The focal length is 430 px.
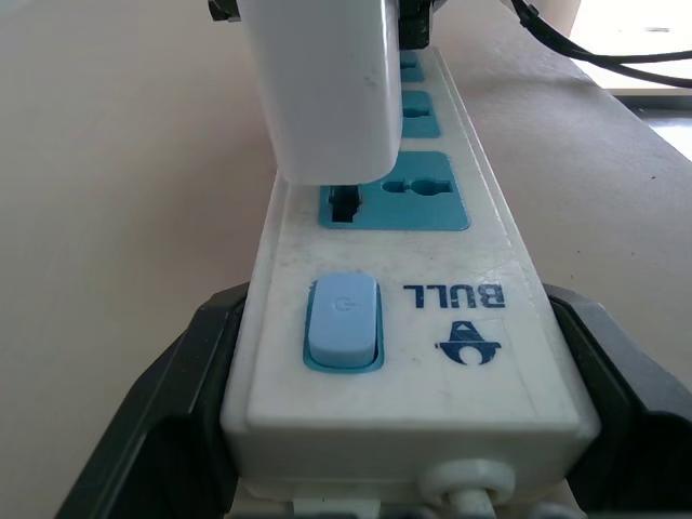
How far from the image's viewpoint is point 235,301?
82 mm

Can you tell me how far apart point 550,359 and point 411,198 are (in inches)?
1.79

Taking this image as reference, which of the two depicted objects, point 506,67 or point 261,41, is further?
point 506,67

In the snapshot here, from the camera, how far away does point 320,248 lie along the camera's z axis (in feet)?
0.28

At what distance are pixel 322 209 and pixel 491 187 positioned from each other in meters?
0.04

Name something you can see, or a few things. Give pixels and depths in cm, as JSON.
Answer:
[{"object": "light-blue switch", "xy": [343, 321], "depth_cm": 6.8}]

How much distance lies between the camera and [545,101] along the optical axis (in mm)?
230

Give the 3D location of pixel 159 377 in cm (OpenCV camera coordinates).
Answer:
(-2.8, 1.8, 6.4)

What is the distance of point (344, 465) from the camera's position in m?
0.07

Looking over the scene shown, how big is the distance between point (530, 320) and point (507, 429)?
0.02 metres

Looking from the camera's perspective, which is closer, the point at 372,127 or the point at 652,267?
the point at 372,127

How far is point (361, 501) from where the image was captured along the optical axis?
7.1cm

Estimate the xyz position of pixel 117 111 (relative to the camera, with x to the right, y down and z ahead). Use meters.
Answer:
(-0.113, -0.074, 0.208)

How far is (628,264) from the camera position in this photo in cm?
14.1

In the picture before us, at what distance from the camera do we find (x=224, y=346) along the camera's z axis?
0.07m

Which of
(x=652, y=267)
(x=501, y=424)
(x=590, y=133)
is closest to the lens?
(x=501, y=424)

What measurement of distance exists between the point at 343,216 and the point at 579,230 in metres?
0.10

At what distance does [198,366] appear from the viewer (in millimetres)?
65
